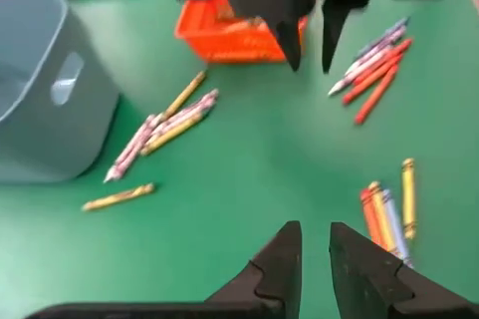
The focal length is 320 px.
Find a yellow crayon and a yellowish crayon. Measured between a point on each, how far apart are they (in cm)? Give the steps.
Yellow crayon: pixel (408, 162), depth ≈ 31.1 cm
Yellowish crayon: pixel (375, 187), depth ≈ 30.7 cm
Difference across the image ≈ 4.1 cm
Depth difference = 31.1 - 30.7 = 0.4 cm
Total distance = sqrt(difference across the image^2 + depth difference^2) = sqrt(4.1^2 + 0.4^2) = 4.1 cm
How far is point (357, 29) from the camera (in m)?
0.409
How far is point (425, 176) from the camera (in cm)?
31.1
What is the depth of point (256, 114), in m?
0.375
